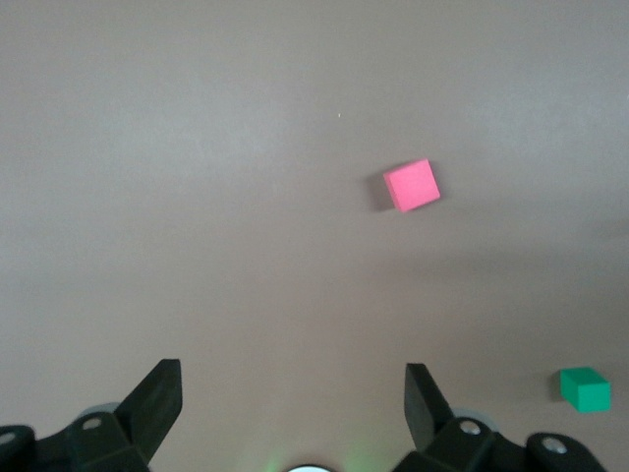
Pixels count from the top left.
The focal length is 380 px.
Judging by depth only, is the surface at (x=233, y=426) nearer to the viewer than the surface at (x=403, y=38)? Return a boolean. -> false
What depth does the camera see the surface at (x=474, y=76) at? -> 57.2 centimeters
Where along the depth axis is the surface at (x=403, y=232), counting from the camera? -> 62.4 centimeters
